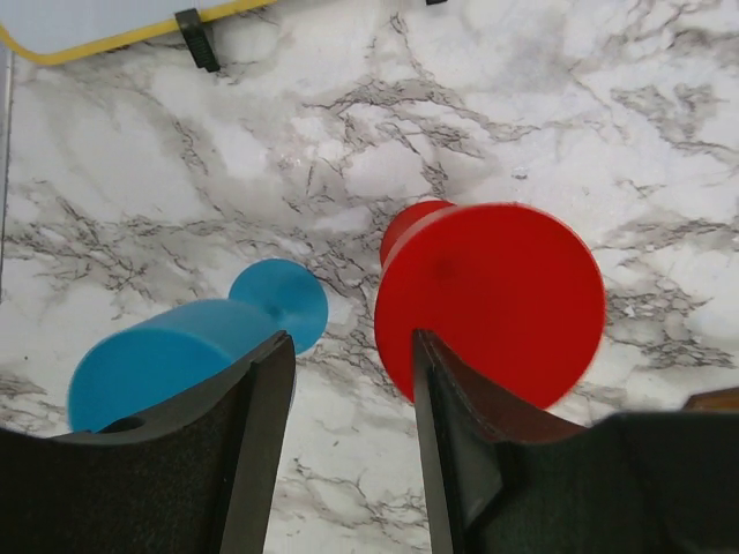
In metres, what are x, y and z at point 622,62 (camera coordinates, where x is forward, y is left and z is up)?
(0.292, -0.163, 0.144)

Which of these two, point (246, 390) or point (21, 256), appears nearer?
point (246, 390)

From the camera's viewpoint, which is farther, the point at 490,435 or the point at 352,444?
the point at 352,444

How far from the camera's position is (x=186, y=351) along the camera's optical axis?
6.60 inches

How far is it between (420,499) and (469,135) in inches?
11.08

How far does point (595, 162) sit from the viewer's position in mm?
305

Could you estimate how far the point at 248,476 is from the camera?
9.1 centimetres

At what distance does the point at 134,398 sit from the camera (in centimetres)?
17.6

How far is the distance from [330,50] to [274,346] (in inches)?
9.58

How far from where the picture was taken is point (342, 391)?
0.35 metres

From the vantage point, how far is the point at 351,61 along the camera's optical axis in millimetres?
298

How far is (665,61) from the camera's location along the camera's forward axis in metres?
0.29

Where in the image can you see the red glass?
[491, 301]

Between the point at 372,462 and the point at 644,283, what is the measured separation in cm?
24.4

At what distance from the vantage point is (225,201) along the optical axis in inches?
12.57

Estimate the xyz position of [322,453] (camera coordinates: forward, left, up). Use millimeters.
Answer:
(358, 40, -135)

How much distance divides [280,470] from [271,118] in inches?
10.57

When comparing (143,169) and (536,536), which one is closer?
(536,536)
